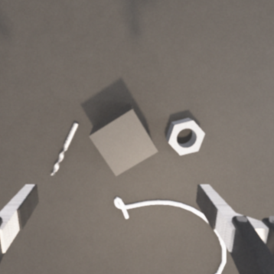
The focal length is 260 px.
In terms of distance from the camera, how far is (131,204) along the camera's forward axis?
363 millimetres

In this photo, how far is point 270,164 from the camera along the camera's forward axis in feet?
1.194

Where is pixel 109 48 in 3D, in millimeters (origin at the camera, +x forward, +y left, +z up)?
(314, 32, 101)

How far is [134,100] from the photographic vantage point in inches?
12.98

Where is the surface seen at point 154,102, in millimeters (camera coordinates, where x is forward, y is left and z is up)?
(332, -22, 42)

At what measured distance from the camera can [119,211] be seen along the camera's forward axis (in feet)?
1.195

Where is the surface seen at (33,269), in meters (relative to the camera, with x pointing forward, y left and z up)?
(0.377, 0.157, -0.200)

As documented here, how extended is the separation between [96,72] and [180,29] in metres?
0.108

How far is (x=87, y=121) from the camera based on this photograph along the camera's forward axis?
33.1 cm

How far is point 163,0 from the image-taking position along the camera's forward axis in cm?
30.7

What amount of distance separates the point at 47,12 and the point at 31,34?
3.0 cm

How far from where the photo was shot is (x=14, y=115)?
323 millimetres

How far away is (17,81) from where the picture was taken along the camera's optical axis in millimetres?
314

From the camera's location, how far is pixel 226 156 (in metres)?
0.357
